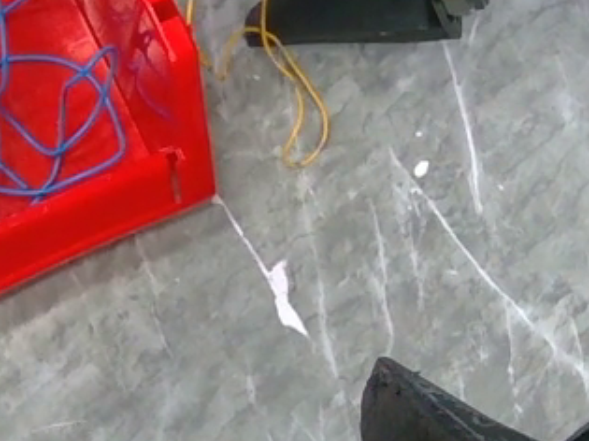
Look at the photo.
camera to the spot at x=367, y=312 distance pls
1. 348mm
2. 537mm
1. 348mm

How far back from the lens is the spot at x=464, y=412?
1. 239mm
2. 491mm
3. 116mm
3. 116mm

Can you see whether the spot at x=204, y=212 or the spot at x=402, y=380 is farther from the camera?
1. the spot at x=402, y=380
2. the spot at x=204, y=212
2. the spot at x=204, y=212

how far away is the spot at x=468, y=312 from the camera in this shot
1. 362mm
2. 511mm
1. 362mm

